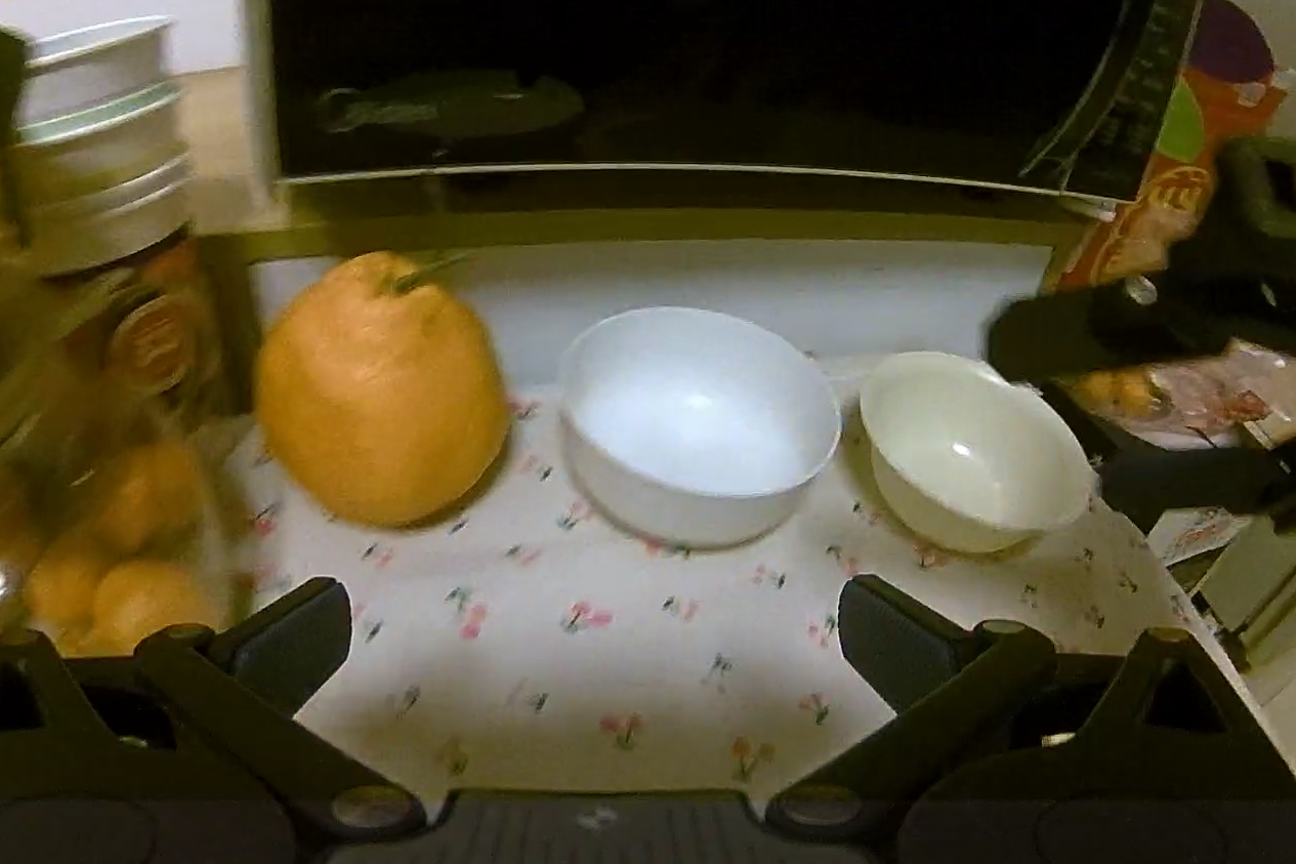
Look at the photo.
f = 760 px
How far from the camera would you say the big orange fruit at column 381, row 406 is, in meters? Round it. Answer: 0.24
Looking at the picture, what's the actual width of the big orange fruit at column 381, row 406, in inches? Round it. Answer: 4
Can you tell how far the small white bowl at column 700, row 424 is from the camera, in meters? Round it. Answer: 0.34
